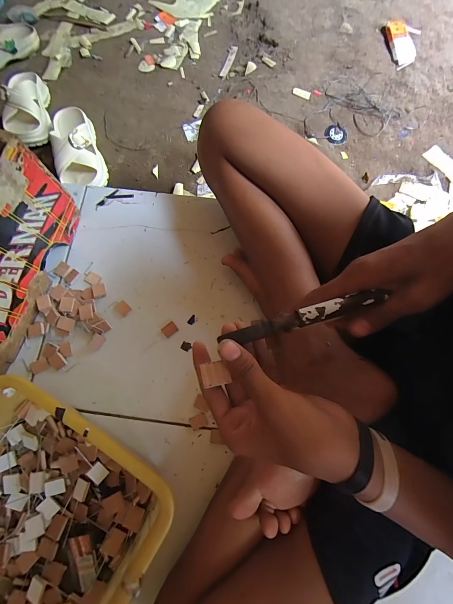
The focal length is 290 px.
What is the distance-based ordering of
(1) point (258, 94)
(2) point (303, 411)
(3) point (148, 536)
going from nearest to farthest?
(2) point (303, 411) → (3) point (148, 536) → (1) point (258, 94)

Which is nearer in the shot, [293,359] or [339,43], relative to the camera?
[293,359]

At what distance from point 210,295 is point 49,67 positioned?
890 mm

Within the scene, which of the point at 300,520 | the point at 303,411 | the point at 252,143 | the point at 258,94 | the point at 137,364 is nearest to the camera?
the point at 303,411

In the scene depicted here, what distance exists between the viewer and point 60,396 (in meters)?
0.446

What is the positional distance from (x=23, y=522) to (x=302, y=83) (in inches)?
39.89

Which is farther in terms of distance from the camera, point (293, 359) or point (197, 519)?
point (197, 519)

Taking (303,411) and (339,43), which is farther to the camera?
(339,43)

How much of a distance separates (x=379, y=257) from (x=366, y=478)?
17.3 cm

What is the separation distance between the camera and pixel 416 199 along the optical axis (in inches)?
25.40

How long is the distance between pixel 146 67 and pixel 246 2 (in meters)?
0.359

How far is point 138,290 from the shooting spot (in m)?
0.494

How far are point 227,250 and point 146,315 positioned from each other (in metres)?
0.178

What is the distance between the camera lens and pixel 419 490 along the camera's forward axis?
22.1 centimetres

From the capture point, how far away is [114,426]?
0.438 m

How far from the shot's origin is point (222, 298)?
49.0cm

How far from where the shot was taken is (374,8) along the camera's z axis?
78.0cm

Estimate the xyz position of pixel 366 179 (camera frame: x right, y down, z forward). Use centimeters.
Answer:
(32.1, -28.0, 65.8)

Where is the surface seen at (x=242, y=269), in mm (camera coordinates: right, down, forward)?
(25, -51, 452)

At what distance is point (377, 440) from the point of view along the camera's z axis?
0.231 metres

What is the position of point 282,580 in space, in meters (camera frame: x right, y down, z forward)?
(0.060, 0.297, 0.306)

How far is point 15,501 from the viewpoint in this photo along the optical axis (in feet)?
1.189

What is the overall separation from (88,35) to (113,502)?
121.0 centimetres
